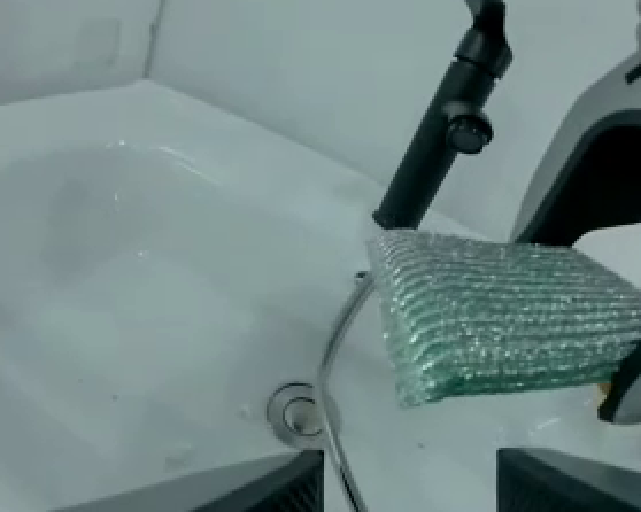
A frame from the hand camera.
**Question:** In terms of depth, which comes first from the camera: point (143, 258) or point (490, 476)? Reply in plain English.
**Answer:** Going with point (490, 476).

**Question:** Tell me the distance between the camera and point (545, 409). Report lengths in millimeters. Reply in plain English.
**Answer:** Its depth is about 257 mm.

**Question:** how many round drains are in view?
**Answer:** There is one round drain in view.

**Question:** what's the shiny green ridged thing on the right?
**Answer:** It looks like a scrubbing sponge with a glittery mesh cover.

**Question:** So how far away from us is point (272, 47) in this picture? Report lengths in millimeters. Reply in plain English.
**Answer:** Depth: 382 mm.

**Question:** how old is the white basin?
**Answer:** Can't tell from the photo.

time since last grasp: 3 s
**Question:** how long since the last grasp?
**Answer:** It's been 3 s since the last grasp.

